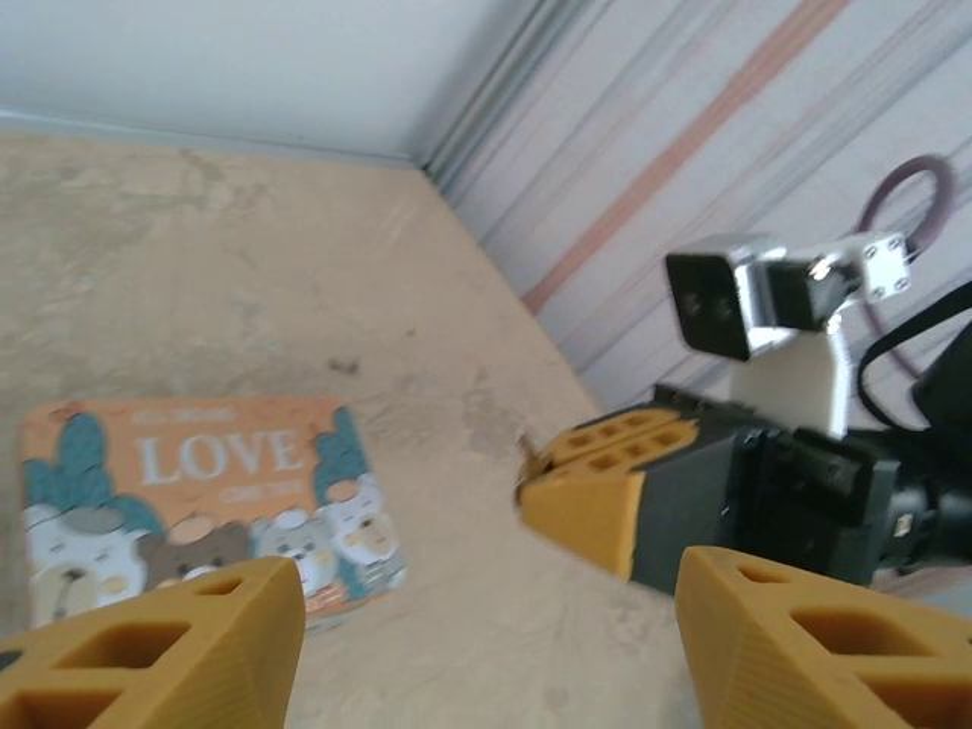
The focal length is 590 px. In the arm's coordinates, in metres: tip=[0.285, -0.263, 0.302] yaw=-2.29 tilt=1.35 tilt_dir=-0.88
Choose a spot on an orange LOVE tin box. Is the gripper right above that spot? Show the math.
Orange LOVE tin box: at (198, 470)
Going straight down, the gripper lands: below the image
Gap right in the image ≈ -0.031 m
Gap up in the image ≈ 0.142 m
Image right, in the arm's axes = (cos(yaw), sin(yaw)) = (cos(-2.29), sin(-2.29)) = (-0.659, -0.752)
Image up, in the arm's axes = (-sin(yaw), cos(yaw)) = (0.752, -0.659)
Move = gap right × image right + gap up × image up = -0.031 × (-0.659, -0.752) + 0.142 × (0.752, -0.659) = (0.127, -0.070) m
Target = tip + move = (0.285, -0.263) + (0.127, -0.070) = (0.412, -0.333) m
Length of the move = √(0.127² + (-0.070)²) = 0.145 m
Lined up (within 0.02 m)? 0.145 ≥ 0.02, so no
